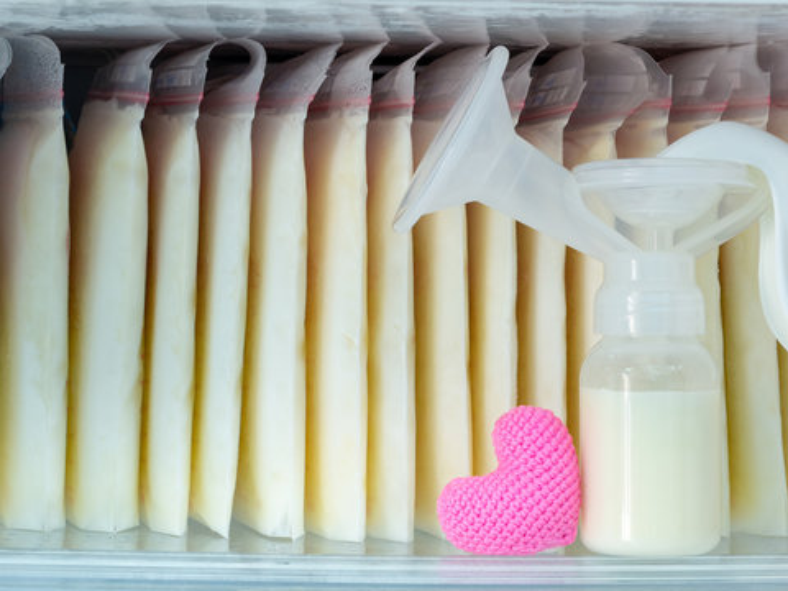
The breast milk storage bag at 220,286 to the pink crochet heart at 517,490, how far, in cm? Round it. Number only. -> 15
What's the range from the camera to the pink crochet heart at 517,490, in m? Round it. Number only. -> 0.64
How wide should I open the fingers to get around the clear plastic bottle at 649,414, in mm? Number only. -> 54
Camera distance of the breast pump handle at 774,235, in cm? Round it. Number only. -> 64
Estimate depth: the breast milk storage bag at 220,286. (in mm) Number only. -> 677
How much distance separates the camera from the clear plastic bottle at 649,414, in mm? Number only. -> 628
